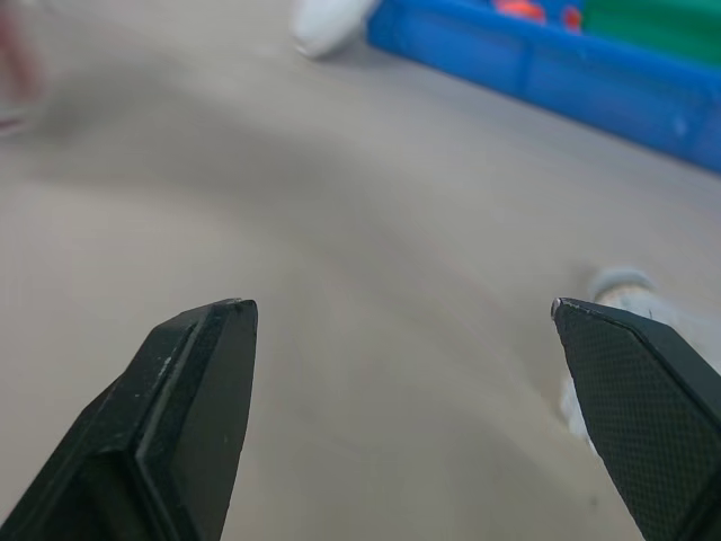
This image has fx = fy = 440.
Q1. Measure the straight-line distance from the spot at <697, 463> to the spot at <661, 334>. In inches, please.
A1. Approximately 0.8 inches.

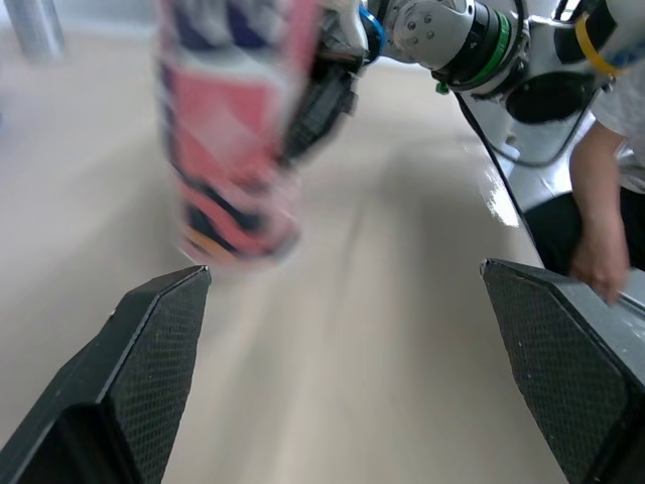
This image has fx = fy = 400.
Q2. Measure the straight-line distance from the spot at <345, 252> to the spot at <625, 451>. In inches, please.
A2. Approximately 8.5 inches.

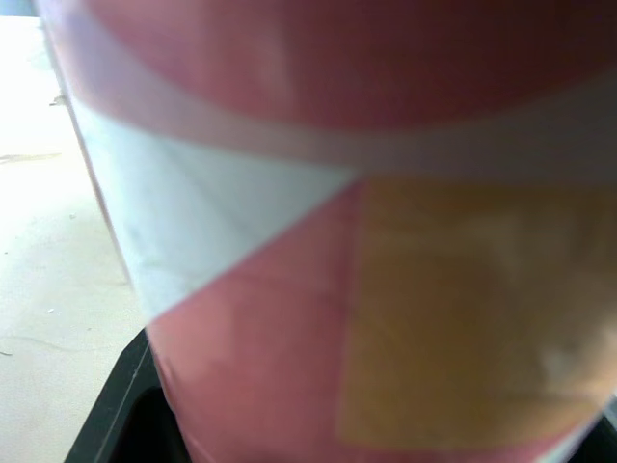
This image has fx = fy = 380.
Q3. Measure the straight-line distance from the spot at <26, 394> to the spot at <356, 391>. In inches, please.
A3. Approximately 3.8 inches.

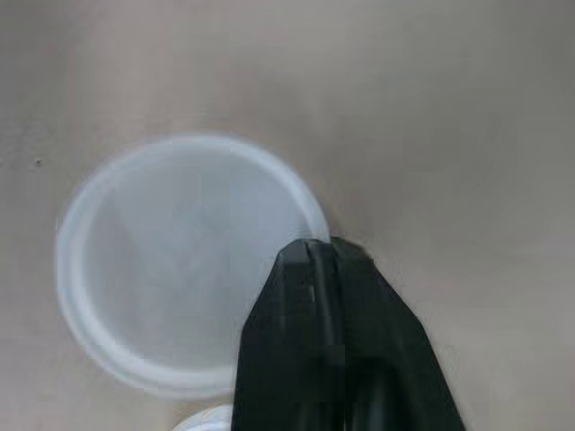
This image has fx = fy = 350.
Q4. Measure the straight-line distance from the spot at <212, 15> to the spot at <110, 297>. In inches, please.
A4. Approximately 3.3 inches.

